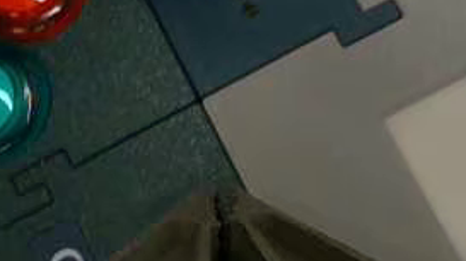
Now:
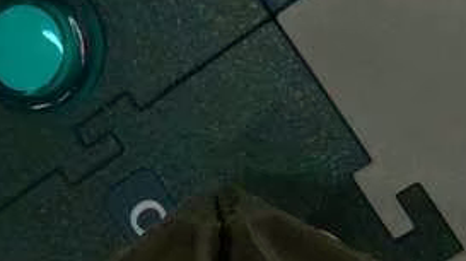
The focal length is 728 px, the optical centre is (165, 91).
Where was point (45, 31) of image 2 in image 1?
out of view
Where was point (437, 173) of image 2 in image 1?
hidden
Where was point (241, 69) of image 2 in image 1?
[167, 141]
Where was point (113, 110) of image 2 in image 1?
[49, 163]
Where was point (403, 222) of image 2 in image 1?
out of view
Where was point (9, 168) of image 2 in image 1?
out of view
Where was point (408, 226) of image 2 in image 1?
out of view
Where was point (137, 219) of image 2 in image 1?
out of view
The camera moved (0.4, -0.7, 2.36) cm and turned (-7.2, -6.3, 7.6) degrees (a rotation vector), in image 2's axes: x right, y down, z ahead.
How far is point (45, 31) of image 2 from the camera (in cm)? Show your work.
In image 1: out of view, so can't triangulate
Depth by eye ≈ 16.6 cm
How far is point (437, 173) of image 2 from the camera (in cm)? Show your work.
In image 1: hidden, so can't triangulate
Depth by eye ≈ 15.0 cm
